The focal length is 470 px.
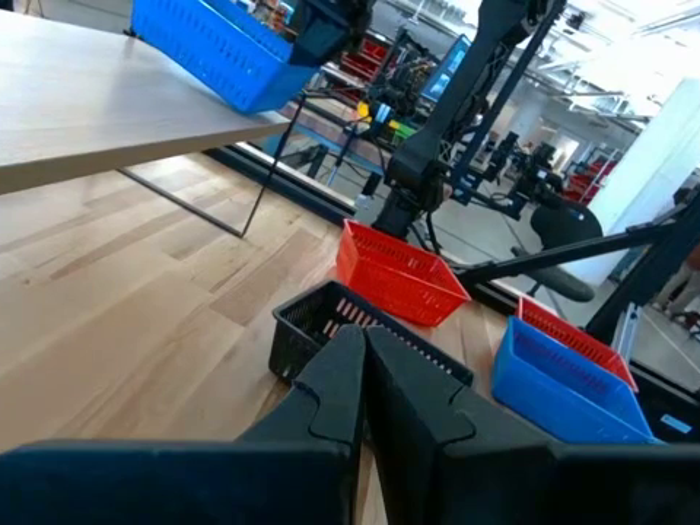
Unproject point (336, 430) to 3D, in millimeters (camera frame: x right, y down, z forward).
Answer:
(-2, 22, 60)

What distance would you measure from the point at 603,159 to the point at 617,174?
14.6 cm

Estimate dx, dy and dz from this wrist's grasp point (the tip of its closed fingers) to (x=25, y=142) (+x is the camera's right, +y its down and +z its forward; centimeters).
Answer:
(-13.5, -6.8, 7.3)

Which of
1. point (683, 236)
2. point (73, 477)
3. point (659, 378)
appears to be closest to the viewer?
point (73, 477)

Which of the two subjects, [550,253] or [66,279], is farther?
[550,253]

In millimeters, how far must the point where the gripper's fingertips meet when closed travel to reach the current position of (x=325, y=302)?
328

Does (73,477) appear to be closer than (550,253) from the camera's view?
Yes

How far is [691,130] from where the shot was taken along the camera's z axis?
3.207m

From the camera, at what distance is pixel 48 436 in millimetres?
238

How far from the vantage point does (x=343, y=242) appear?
595 millimetres

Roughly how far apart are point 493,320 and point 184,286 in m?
0.478

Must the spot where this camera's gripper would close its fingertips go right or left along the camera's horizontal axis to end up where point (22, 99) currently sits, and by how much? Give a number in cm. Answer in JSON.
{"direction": "left", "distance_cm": 16.1}

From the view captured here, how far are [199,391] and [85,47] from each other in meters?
0.281

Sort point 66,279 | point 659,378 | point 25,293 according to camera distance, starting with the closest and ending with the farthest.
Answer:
point 25,293 < point 66,279 < point 659,378

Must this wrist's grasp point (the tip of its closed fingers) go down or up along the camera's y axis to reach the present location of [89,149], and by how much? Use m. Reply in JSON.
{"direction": "up", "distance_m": 0.070}

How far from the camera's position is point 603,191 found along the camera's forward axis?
3435 millimetres

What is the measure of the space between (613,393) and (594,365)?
0.115 feet

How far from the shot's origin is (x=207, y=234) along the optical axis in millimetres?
521

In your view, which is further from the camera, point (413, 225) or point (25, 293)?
point (413, 225)

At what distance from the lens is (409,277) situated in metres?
0.549

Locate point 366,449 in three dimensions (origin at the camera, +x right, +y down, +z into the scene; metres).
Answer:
(0.012, 0.136, 0.342)

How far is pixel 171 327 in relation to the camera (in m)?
0.359

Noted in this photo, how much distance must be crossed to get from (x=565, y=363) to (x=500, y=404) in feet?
0.379

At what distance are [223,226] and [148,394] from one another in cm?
29.0

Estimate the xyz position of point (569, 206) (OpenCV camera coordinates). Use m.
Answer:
(0.974, -0.250, 2.143)

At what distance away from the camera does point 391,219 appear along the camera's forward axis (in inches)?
29.40

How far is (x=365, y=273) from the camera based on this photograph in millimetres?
541
